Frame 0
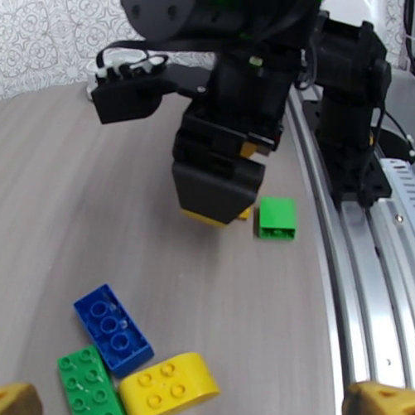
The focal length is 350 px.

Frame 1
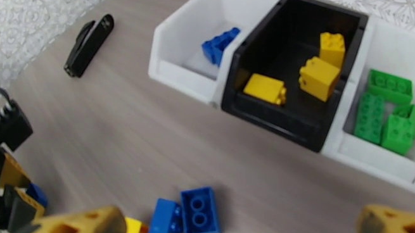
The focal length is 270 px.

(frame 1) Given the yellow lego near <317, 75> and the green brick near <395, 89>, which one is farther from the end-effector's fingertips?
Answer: the green brick
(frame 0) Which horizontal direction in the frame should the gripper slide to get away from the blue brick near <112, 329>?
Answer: right
